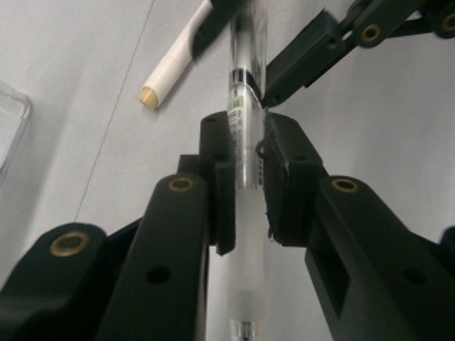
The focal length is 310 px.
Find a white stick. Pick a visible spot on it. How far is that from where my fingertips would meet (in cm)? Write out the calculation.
Where the fingertips would meet: pixel (238, 155), depth ~ 10.8 cm
White stick: pixel (166, 73), depth ~ 16.5 cm
Forward = object depth - fingertip depth = 16.5 - 10.8 = 5.7 cm
Right of the fingertips ~ -3.6 cm
Down from the fingertips ~ -4.6 cm
Total distance = sqrt(forward**2 + right**2 + down**2) = sqrt(5.7**2 + (-3.6)**2 + (-4.6)**2) = 8.2 cm
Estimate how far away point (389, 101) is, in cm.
17.9
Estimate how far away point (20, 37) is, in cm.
17.6
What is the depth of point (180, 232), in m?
0.07
